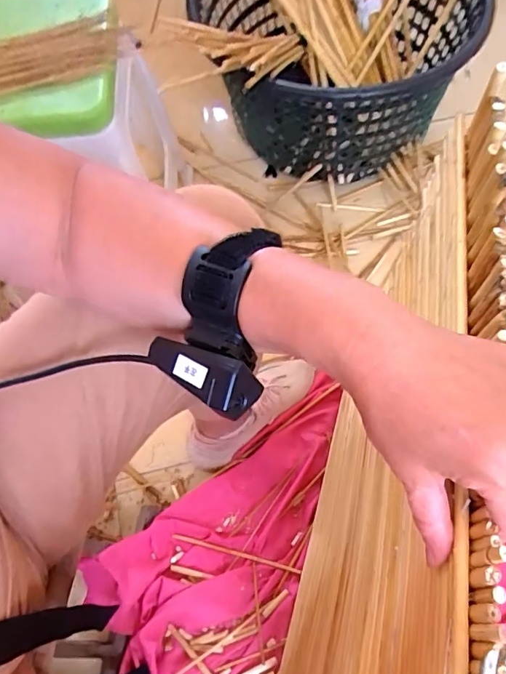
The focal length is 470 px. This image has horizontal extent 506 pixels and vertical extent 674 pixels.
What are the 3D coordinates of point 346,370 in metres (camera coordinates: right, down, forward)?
(0.045, 0.019, 0.225)

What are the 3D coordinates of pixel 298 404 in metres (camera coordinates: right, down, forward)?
(0.074, 0.117, 0.751)

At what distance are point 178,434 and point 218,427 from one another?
130mm

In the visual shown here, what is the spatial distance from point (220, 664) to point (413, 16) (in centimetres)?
122.5

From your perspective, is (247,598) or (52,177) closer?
(52,177)

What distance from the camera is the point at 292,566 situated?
640 millimetres

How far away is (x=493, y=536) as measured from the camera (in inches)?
8.17

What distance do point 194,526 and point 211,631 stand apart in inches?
5.84

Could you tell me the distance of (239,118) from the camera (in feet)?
3.287

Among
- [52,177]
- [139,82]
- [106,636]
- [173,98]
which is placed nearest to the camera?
[52,177]

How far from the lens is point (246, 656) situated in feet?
1.913

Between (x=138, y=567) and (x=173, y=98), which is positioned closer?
(x=138, y=567)

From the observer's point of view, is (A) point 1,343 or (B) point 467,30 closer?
(A) point 1,343

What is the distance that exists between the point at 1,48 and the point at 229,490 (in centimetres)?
63.5

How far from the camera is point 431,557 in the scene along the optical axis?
226mm

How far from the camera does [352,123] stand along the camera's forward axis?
85.7 cm

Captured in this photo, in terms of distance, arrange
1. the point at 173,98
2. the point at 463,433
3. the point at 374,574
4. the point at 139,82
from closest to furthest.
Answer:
the point at 463,433 < the point at 374,574 < the point at 139,82 < the point at 173,98

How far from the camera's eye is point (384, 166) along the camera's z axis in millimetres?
981

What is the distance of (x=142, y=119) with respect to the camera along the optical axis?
0.911 meters

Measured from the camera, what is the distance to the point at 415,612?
24.6 cm

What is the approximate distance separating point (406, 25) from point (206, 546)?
3.539 ft

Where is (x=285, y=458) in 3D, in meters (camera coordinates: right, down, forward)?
(0.052, 0.195, 0.710)

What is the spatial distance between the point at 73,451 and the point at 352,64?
89.6cm
